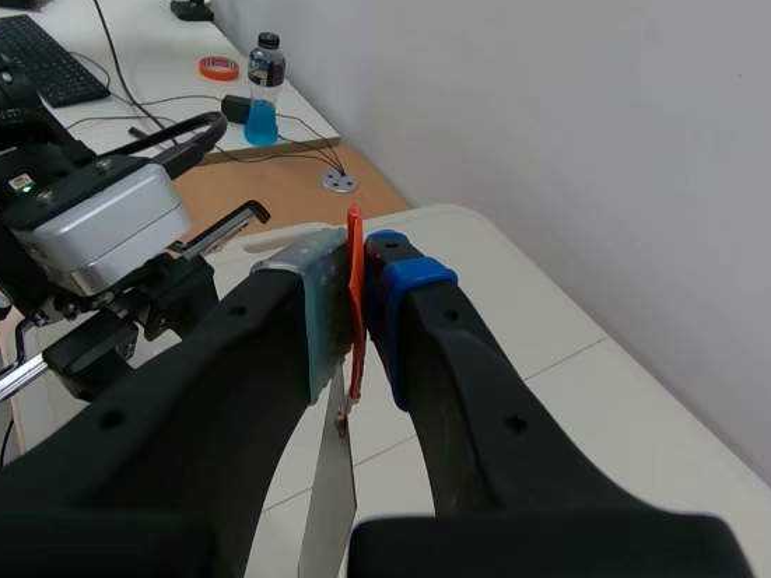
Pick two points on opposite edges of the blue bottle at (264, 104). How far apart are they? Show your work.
Physical size ≈ 22.5 cm
Opposite edges: (262, 146), (268, 33)
Apparent size = sqrt((268 - 262)^2 + (146 - 33)^2) = 113 px
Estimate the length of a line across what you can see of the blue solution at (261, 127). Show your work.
Physical size ≈ 9.4 cm
Opposite edges: (261, 100), (261, 146)
Apparent size = 146 - 100 = 46 px
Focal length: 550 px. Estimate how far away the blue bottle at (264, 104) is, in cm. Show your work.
Distance from the camera = focal length * physical size / apparent size = 550 * 22.5 / 113 = 109.5 cm
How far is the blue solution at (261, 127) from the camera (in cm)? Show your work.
Distance from the camera = focal length * physical size / apparent size = 550 * 9.4 / 46 = 112.4 cm
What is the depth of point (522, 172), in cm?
84.2
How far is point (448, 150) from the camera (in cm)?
96.6
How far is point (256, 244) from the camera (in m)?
0.60
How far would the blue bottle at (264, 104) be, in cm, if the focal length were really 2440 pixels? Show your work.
Distance from the camera = focal length * physical size / apparent size = 2440 * 22.5 / 113 = 485.8 cm
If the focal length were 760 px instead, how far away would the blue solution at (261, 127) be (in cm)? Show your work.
Distance from the camera = focal length * physical size / apparent size = 760 * 9.4 / 46 = 155.3 cm
